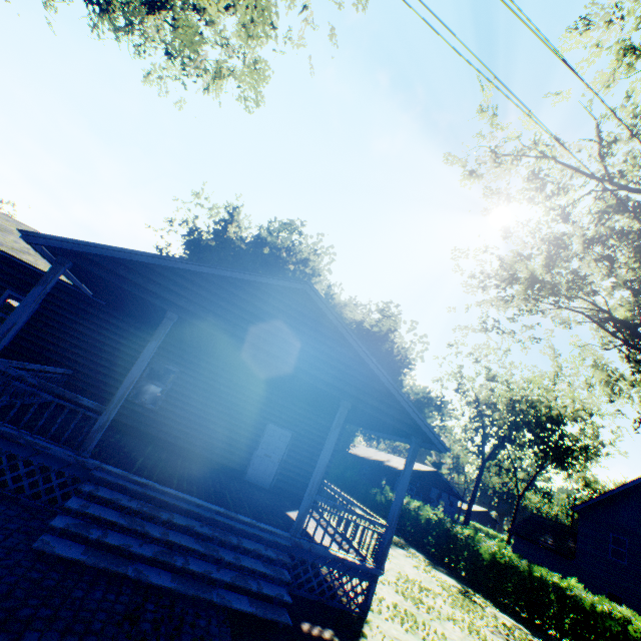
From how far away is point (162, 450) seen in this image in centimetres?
1071

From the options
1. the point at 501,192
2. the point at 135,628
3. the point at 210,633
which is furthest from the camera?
the point at 501,192

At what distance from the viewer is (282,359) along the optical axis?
8344 millimetres

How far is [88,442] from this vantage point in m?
6.56

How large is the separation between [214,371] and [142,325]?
3104 millimetres

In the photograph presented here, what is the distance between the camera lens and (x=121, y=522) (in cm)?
575

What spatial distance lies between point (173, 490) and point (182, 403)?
5.17 metres

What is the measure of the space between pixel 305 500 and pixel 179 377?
22.2 feet

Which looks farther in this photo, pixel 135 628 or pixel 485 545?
pixel 485 545

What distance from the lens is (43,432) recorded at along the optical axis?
718cm

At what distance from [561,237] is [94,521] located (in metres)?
20.0

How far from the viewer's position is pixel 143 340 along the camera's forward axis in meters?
11.7

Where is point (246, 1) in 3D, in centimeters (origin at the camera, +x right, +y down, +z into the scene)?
(-244, -1057, 1062)

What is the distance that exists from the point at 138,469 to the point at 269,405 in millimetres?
5739

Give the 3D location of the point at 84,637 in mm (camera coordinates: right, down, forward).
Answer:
(-2885, 3877, 3920)

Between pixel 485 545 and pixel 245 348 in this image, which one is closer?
pixel 245 348

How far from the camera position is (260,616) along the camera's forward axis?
5684 millimetres

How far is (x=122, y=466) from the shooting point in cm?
733

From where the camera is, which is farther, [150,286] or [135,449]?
[135,449]

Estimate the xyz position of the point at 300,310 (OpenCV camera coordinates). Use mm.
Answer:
(-536, -261, 8797)

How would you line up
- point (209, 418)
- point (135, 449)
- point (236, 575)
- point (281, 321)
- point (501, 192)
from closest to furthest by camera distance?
point (236, 575) < point (281, 321) < point (135, 449) < point (209, 418) < point (501, 192)

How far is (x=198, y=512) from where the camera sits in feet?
22.0

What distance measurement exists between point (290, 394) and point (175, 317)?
20.8ft
